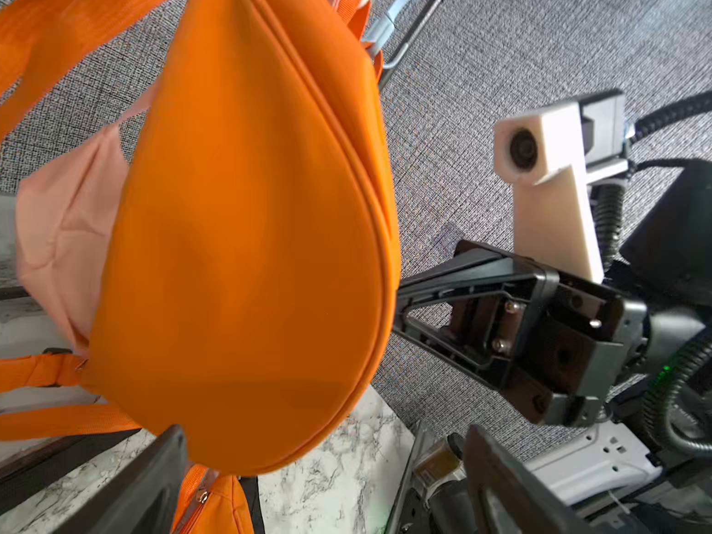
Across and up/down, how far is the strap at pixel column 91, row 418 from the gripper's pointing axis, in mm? The gripper should go 222 millimeters left and 171 millimeters down.
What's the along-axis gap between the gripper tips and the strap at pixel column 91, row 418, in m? About 0.14 meters, forward only.
